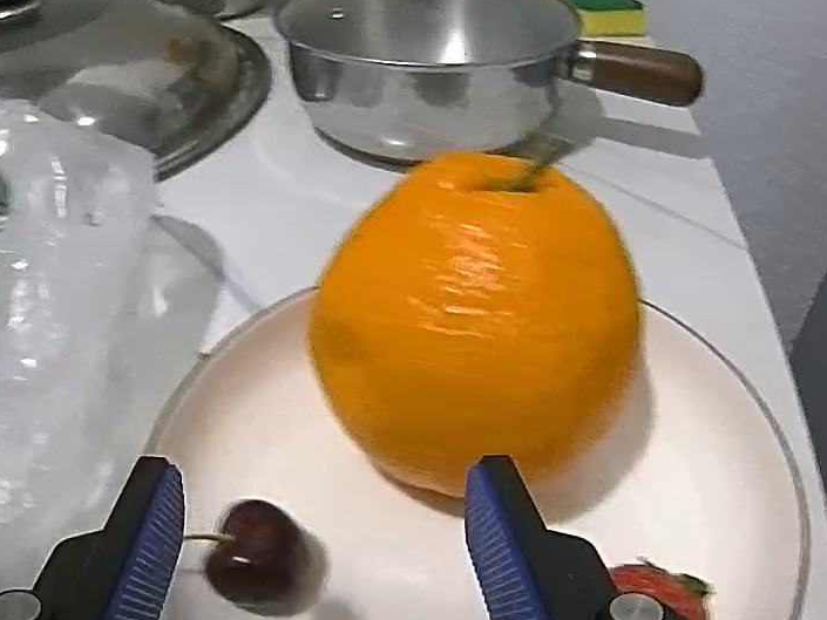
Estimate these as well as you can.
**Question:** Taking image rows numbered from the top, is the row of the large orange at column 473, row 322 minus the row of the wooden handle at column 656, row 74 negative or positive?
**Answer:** positive

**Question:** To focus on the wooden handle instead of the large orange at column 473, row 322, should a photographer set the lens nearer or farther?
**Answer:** farther

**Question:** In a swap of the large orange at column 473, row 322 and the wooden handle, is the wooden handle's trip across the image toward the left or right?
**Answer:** left

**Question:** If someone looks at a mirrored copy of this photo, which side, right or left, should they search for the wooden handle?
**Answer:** left

